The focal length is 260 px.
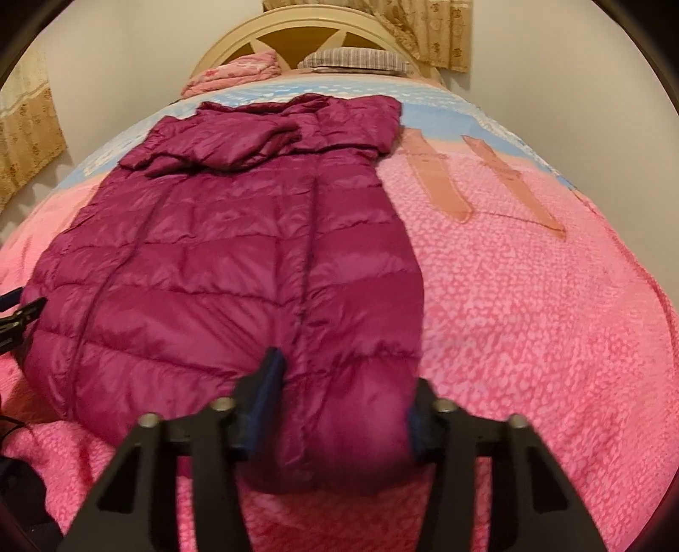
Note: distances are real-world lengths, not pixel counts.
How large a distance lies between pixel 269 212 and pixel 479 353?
15.2 cm

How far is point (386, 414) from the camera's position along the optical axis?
0.258ft

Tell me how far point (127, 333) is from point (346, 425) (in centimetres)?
11.7

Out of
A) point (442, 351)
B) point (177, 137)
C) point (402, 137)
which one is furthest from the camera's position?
point (402, 137)

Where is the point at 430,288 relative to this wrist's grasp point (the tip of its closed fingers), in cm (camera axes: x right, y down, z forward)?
(5.2, -3.7, 0.6)

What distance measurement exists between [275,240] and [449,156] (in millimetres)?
234

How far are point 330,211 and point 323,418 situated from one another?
12.2cm

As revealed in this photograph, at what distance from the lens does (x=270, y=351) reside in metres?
0.102

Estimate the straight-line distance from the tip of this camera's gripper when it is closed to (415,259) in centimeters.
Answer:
6.9

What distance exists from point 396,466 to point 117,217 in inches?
10.66

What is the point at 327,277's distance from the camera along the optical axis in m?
0.126

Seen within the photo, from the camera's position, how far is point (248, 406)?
7.5 cm

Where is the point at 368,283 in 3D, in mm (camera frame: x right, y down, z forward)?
(17, -3, 121)

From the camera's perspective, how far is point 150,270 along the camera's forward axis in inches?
5.29

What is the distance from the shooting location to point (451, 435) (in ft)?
0.200

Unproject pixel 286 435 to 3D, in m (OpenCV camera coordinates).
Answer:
(-0.017, 0.054, 0.085)

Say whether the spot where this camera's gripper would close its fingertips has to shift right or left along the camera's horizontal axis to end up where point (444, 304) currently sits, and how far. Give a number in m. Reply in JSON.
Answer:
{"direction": "right", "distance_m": 0.058}

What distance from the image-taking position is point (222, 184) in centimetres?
19.9

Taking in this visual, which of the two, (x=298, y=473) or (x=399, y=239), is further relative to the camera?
(x=399, y=239)

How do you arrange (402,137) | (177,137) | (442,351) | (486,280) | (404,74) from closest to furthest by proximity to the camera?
(442,351), (486,280), (177,137), (402,137), (404,74)

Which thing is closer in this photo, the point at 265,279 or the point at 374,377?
the point at 374,377

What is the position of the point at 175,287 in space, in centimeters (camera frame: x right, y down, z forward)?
(-8.9, -0.1, 12.7)

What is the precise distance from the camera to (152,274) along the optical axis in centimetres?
13.2

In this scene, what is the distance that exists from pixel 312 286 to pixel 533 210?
22.1 cm

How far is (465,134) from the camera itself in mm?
325

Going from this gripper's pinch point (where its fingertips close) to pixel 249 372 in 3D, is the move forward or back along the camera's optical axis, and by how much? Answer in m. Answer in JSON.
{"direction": "back", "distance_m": 0.027}
